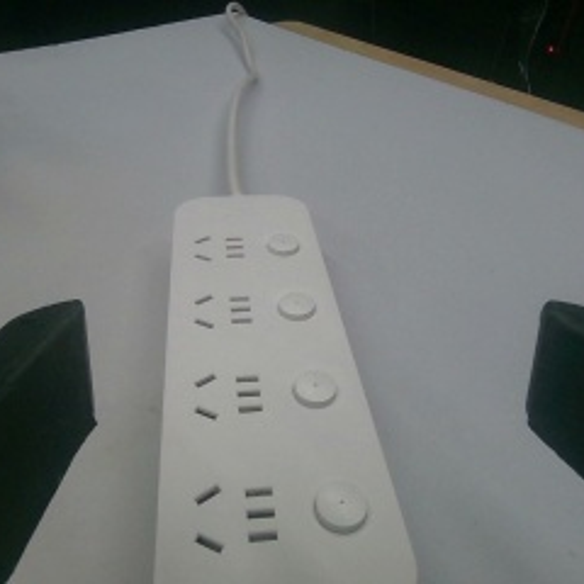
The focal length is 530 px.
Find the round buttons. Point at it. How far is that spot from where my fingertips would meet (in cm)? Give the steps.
Where the fingertips would meet: at (291, 332), depth ≈ 11.2 cm
Round buttons: at (341, 507), depth ≈ 14.5 cm
Forward = object depth − fingertip depth = 14.5 − 11.2 = 3.3 cm
Right of the fingertips ≈ 1.7 cm
Down from the fingertips ≈ 5.1 cm
Total distance = √(forward² + right² + down²) = √(3.3² + 1.7² + 5.1²) = 6.3 cm
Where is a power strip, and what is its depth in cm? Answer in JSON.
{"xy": [271, 402], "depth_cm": 17.4}
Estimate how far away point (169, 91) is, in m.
0.476
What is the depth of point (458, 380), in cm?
22.4
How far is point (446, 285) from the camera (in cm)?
27.2
